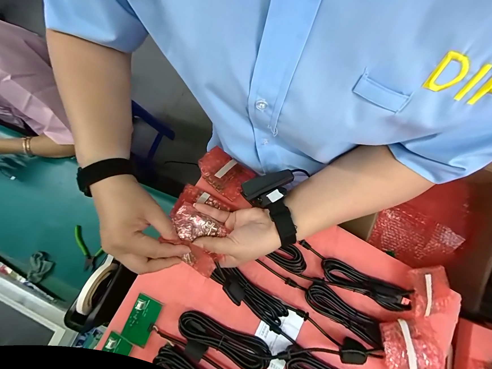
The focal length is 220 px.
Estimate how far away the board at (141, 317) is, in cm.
35.1
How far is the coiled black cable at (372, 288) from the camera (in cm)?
34.1
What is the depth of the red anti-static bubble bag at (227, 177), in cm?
40.4
